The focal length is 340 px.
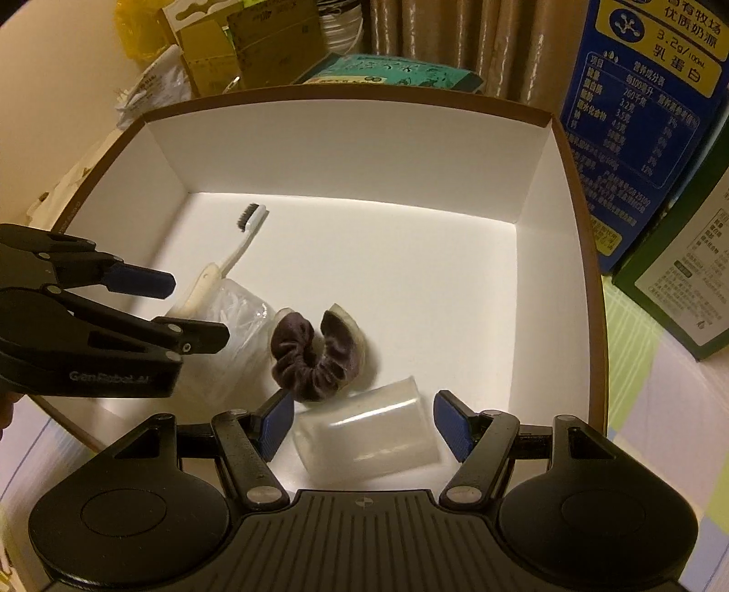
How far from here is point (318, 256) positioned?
26.7 cm

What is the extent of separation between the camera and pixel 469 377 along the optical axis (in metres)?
0.22

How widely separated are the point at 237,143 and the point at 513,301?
0.844 feet

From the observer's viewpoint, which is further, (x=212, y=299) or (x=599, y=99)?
(x=212, y=299)

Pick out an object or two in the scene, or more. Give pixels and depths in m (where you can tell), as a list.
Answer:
- clear cup (369,437)
- dark scrunchie (314,354): 0.202 m
- blue milk carton (637,114)
- white toothbrush (236,250): 0.278 m

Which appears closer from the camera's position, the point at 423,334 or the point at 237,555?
the point at 237,555

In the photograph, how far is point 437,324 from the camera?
235mm

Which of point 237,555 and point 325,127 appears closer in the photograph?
point 237,555

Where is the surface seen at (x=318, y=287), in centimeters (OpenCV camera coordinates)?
(-3.3, -2.0, 25.5)

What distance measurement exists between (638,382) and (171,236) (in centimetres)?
44.0

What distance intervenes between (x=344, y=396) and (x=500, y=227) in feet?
0.61

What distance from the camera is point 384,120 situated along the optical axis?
20.7cm

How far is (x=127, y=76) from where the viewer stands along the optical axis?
0.90 meters

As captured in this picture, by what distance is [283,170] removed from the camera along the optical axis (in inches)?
10.66

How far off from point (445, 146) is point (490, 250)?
0.09 meters

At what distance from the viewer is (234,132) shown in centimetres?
23.6

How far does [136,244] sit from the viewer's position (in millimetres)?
262

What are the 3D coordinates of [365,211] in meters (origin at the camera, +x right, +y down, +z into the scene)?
(0.002, -0.087, 0.282)
